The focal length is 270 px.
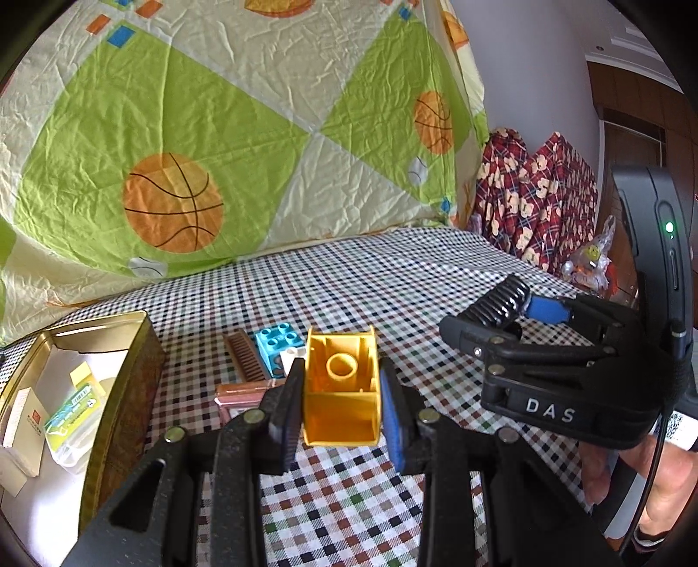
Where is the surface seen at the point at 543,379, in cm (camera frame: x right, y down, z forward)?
(8.1, 3.2, 8.0)

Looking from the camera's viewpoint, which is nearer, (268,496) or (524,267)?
(268,496)

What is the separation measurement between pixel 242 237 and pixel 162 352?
9.13 inches

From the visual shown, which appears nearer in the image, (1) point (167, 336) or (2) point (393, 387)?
(2) point (393, 387)

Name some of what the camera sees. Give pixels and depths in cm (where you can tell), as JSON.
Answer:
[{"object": "brown comb", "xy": [244, 356], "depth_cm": 22.0}, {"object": "checked cloth", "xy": [371, 288], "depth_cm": 35.4}, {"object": "white block", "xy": [290, 358]}, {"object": "basketball-print quilt", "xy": [218, 153], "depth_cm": 31.7}, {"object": "yellow toy block", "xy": [341, 388], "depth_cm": 11.3}, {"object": "open gold tin box", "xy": [114, 394]}]

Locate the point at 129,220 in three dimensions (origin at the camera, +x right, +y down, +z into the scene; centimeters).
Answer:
(-30.4, -11.2, 28.2)

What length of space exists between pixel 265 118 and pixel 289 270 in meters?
0.245

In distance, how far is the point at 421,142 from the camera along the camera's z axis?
0.495 meters

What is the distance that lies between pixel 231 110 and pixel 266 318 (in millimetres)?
308

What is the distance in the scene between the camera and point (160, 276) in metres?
0.367

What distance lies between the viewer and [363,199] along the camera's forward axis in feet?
1.593

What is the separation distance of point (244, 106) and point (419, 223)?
445mm

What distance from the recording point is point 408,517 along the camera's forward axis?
0.112 m

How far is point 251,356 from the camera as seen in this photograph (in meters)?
0.220

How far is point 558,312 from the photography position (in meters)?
0.142

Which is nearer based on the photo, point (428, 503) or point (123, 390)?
point (428, 503)

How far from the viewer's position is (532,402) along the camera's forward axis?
0.078 metres

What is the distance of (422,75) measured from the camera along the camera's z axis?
0.420m
